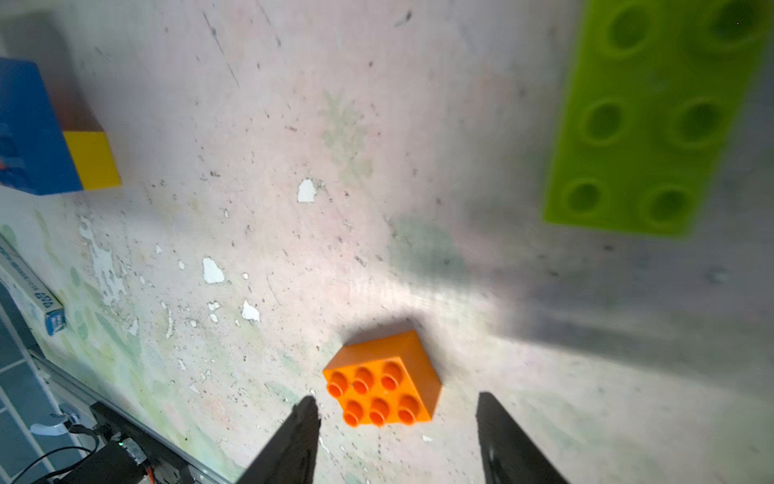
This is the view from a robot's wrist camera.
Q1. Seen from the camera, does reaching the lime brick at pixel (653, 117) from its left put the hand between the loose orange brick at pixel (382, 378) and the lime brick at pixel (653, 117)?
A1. yes

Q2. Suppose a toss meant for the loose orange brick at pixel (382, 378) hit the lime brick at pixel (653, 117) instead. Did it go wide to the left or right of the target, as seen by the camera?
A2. right

